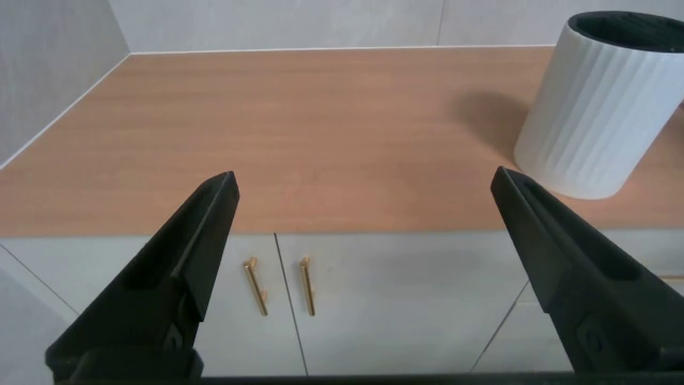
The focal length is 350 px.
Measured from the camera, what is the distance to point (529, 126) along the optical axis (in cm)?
49.1

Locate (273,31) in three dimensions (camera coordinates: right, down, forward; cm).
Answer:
(-16.4, -41.0, 86.1)

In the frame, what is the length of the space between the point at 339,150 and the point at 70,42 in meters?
0.586

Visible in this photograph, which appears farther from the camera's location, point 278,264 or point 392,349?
point 392,349

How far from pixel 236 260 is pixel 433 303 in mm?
349

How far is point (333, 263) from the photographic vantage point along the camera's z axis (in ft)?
1.721

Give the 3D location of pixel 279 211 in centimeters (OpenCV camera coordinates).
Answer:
(-7.8, 1.8, 45.7)

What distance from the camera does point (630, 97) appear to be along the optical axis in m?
0.372

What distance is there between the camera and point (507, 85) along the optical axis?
734mm

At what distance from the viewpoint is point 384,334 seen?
2.362 ft

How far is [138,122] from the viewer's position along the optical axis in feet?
2.078

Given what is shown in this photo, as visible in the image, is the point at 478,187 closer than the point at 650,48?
No

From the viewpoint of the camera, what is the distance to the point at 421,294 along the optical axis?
0.599 m

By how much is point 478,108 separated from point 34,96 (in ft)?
2.623

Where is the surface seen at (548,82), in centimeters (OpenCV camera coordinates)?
(26.5, -14.5, 43.8)

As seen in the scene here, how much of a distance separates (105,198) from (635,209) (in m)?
0.719

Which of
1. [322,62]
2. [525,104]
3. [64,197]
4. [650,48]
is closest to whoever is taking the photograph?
[650,48]

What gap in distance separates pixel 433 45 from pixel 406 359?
784 mm

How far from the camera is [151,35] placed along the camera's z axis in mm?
865

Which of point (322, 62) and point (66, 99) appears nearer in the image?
point (66, 99)

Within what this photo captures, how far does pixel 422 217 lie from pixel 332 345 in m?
0.457

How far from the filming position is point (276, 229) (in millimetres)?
443

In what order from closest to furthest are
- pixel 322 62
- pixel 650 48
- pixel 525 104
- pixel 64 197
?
pixel 650 48
pixel 64 197
pixel 525 104
pixel 322 62
